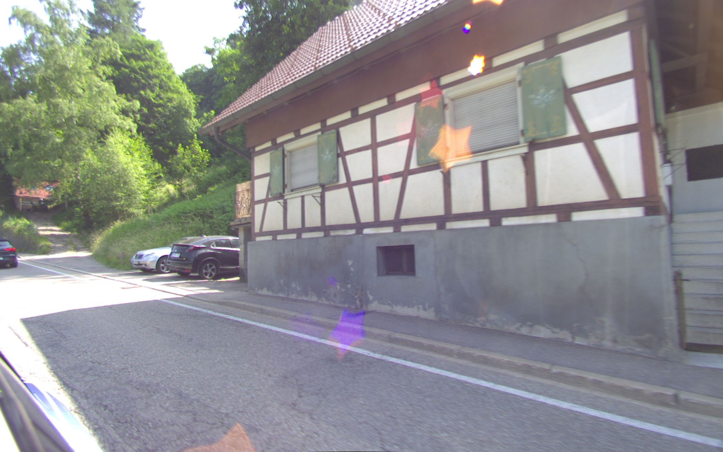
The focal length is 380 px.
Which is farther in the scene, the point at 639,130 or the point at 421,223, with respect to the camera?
the point at 421,223

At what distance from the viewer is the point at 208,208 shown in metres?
20.3

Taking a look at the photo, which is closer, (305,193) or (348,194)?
(348,194)

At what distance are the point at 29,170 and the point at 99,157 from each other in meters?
5.33

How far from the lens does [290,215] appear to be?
8253 mm

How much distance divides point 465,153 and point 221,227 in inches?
612

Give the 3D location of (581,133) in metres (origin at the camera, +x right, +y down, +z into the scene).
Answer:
(2.81, -1.10, 4.68)

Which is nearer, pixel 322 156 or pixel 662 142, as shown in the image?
pixel 662 142

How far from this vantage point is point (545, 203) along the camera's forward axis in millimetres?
4868

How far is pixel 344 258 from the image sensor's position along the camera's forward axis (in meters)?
7.02

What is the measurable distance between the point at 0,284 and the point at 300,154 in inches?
487

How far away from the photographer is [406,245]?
20.2 feet

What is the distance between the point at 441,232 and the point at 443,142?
1336 mm

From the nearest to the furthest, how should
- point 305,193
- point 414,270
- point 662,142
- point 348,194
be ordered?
point 662,142 < point 414,270 < point 348,194 < point 305,193

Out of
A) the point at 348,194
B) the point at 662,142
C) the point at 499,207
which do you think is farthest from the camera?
the point at 348,194

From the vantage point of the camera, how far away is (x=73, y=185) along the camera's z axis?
35.2 meters

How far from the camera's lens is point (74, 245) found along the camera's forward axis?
31930 mm

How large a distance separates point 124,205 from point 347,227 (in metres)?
31.0

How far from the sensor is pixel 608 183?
445 cm

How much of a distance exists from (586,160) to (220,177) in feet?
120

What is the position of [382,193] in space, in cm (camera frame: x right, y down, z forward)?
(46, -54, 660)

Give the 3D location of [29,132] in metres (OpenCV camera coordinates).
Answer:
(-27.53, -7.56, 31.68)

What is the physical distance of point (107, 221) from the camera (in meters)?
33.3
